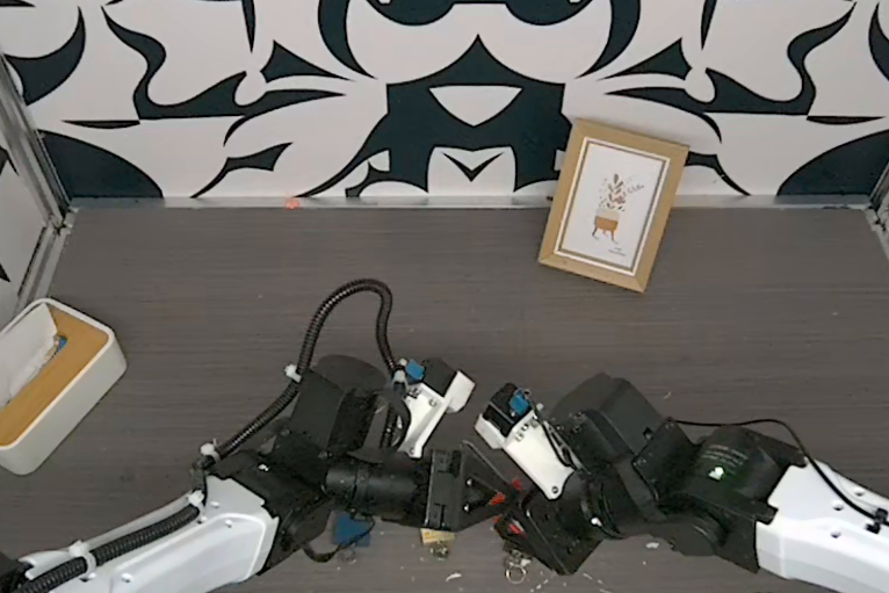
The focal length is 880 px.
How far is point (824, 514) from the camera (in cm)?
52.4
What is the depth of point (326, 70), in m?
1.13
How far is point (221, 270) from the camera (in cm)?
119.4
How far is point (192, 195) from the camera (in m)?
1.28
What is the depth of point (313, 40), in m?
1.09
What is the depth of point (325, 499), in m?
0.67
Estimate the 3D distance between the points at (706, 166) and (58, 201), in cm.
93.2
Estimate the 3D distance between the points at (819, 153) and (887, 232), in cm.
16.5
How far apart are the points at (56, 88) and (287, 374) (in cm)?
67.4
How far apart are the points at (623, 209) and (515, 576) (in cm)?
47.8
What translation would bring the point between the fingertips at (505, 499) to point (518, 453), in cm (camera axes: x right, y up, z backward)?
0.4, 5.7, 8.3
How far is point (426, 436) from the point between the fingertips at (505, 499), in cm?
10.7
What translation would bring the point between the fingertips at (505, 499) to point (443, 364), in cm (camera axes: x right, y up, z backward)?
-5.6, 12.2, 0.0
